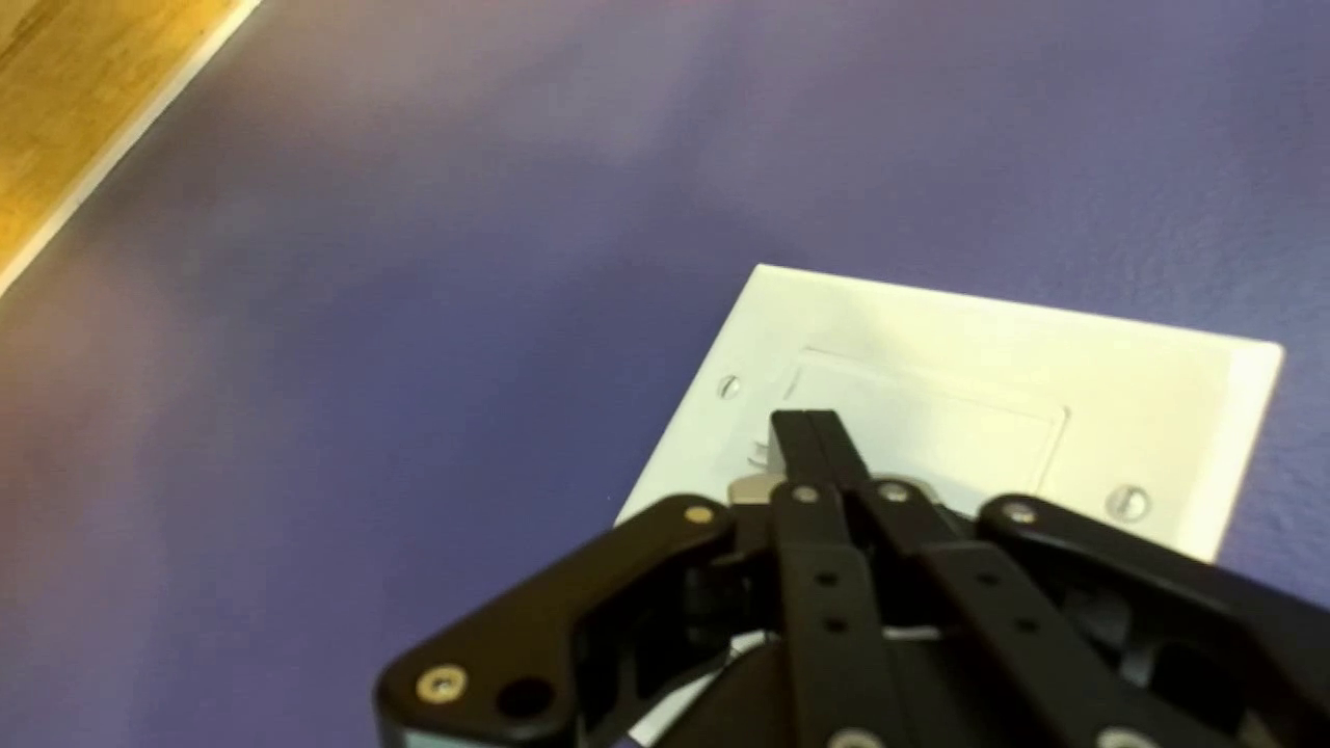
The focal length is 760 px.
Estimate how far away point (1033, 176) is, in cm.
19.0
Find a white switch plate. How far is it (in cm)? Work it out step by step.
Position in the image: (994, 396)
Edge pixels: (686, 392), (1257, 431)
Size in pixels = √((1257 − 686)² + (431 − 392)²) = 572 px
Real size ≈ 12.7 cm
Distance = focal length × real size / size in pixels = 760 × 12.7 / 572 = 16.9 cm
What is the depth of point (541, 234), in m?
0.30
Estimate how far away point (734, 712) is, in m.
0.08
